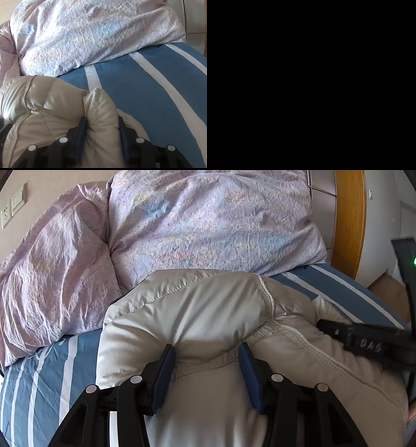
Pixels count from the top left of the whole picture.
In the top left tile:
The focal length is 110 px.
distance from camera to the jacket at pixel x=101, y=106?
0.110 meters
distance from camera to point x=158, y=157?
0.057 meters
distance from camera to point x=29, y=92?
0.115 meters
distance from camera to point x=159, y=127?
0.125 meters
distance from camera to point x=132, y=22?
0.231 meters
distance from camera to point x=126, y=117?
0.116 meters
